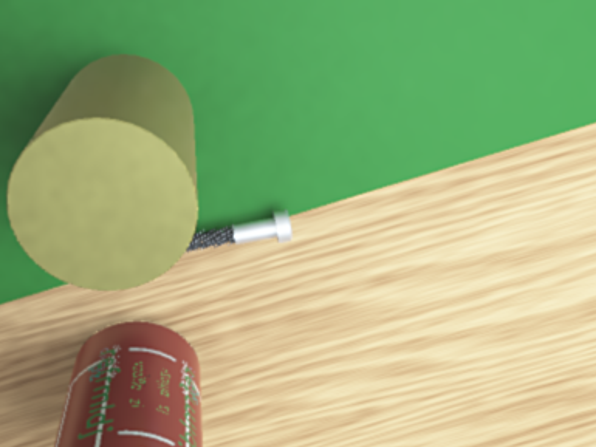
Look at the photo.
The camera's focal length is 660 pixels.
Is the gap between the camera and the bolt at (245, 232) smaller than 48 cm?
yes
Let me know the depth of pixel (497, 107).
25.4 cm
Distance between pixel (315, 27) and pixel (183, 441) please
14.7 cm
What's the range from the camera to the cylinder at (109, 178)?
15.8 cm
